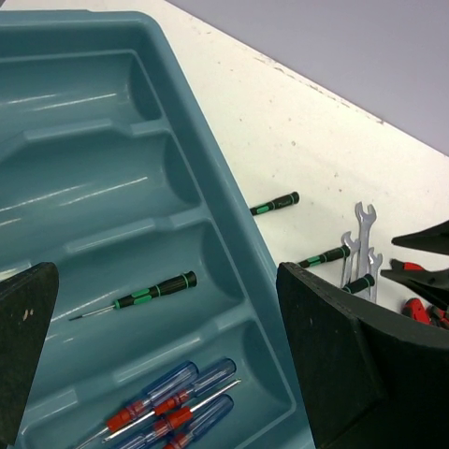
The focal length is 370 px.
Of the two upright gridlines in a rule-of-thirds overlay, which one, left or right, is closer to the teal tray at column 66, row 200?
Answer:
left
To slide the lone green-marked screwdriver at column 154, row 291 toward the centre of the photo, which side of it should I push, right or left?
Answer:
left
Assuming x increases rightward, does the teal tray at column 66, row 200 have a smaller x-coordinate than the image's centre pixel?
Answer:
yes
